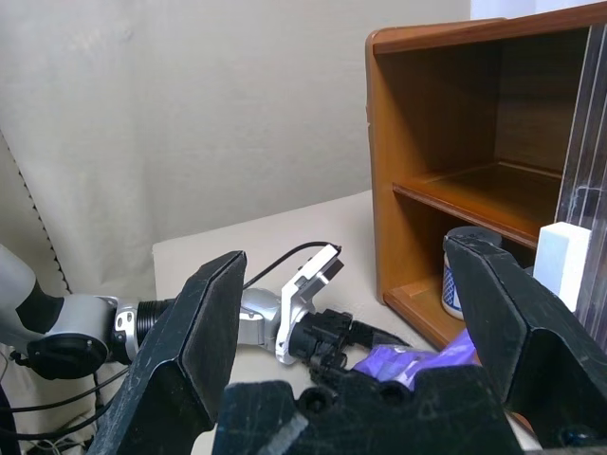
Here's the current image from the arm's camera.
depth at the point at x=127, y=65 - 62.8 cm
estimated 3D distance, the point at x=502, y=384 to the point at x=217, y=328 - 5.9 cm
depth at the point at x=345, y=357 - 34.6 cm
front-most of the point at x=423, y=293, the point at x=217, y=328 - the point at x=217, y=328
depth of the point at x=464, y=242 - 9.4 cm
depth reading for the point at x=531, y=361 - 6.7 cm
